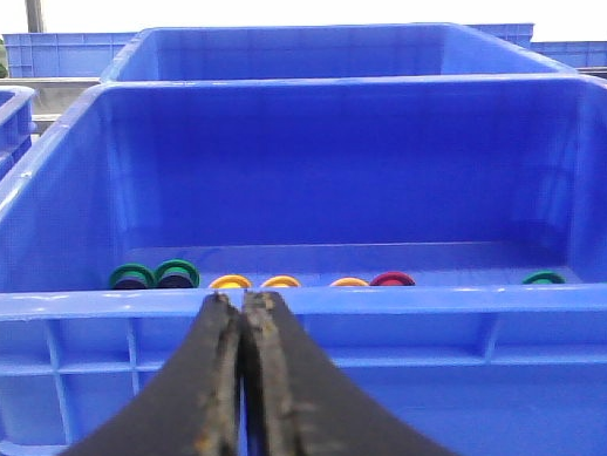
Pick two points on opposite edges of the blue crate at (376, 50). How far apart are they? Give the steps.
Physical span ≈ 42.4 cm
Edge pixels: (117, 55), (521, 48)
Span in pixels = √((521 - 117)² + (55 - 48)²) = 404 px
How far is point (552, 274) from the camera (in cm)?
44.3
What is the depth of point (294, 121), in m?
0.49
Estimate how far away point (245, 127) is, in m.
0.49
